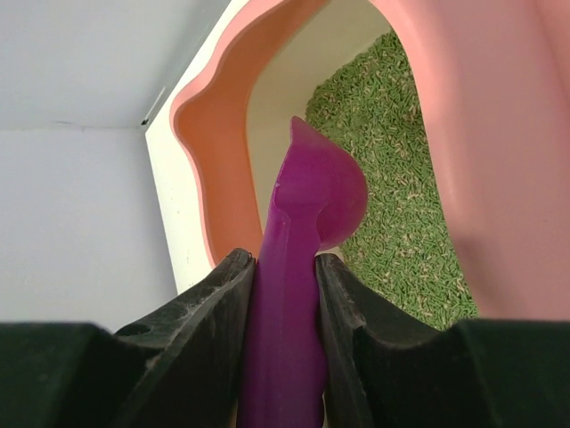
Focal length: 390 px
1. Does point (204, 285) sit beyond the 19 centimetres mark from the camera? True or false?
false
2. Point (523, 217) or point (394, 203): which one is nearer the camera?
point (523, 217)
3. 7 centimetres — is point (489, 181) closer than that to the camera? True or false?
false
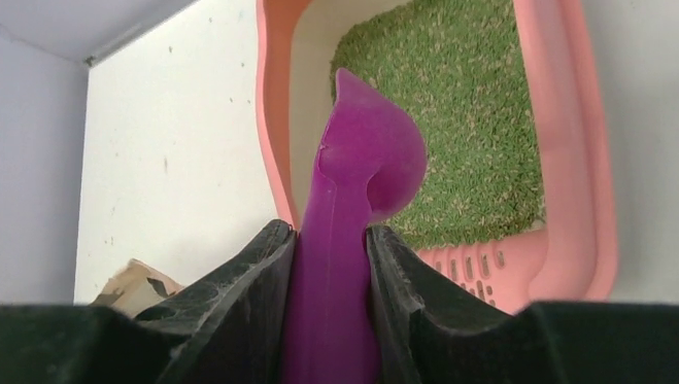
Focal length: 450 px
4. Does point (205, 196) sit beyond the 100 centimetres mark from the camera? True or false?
false
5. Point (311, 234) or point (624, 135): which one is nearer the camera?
point (311, 234)
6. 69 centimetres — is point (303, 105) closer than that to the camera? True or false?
true
